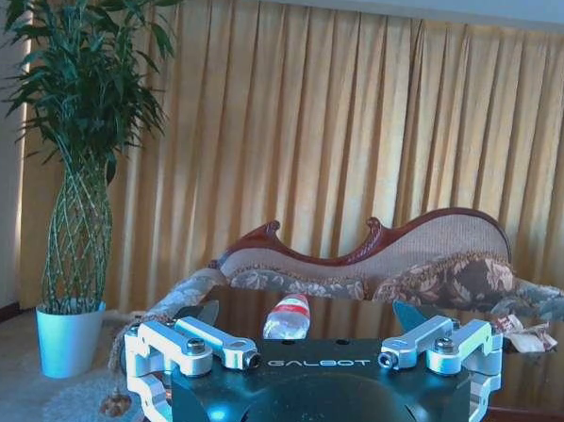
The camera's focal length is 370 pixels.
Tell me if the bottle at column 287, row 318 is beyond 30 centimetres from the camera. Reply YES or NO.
YES

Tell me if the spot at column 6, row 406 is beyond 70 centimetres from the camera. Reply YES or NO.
YES

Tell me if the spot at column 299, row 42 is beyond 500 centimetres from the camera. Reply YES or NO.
NO

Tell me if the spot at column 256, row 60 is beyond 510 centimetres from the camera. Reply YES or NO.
NO

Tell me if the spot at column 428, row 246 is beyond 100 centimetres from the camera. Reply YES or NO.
YES

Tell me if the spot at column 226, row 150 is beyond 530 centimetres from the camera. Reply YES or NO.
NO

